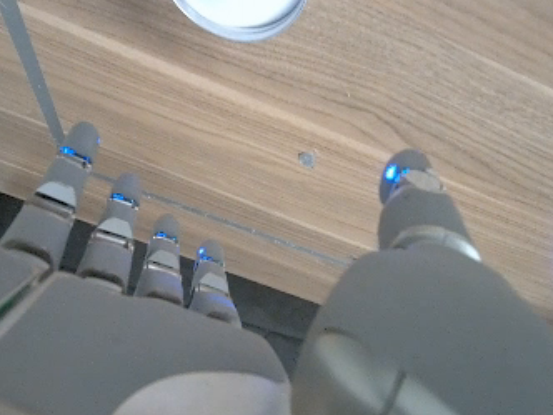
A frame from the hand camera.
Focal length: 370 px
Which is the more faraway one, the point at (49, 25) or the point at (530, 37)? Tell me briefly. Looks like the point at (49, 25).
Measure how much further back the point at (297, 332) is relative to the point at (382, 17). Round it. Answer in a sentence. My estimate is 65 cm.
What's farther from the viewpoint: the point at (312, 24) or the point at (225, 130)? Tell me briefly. the point at (225, 130)
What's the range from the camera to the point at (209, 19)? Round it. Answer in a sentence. The depth is 22 cm.
